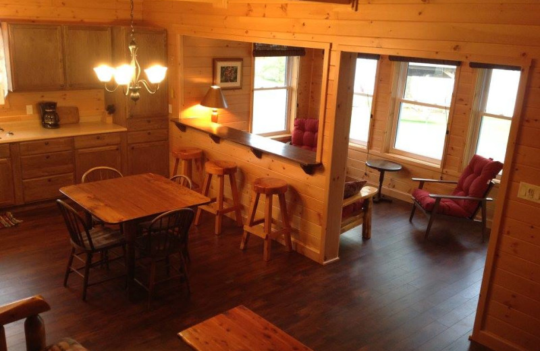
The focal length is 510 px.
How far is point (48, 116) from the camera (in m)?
6.05
